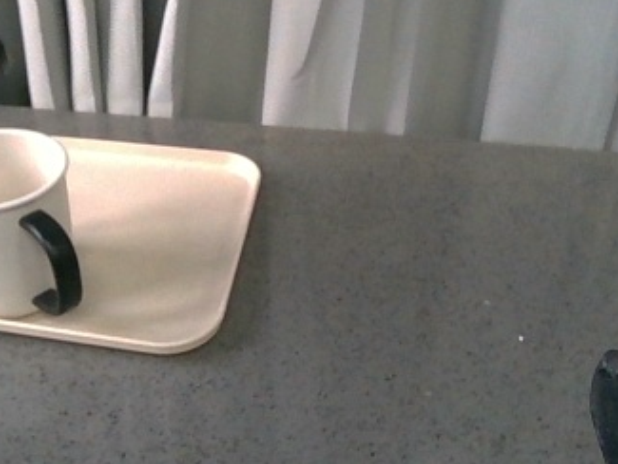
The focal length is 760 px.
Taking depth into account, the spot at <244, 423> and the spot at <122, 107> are 37.8 cm apart.
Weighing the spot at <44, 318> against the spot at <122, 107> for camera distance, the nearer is the spot at <44, 318>.
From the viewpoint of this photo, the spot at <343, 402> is 41.8 cm away.
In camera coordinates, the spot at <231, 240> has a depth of 53.1 cm.
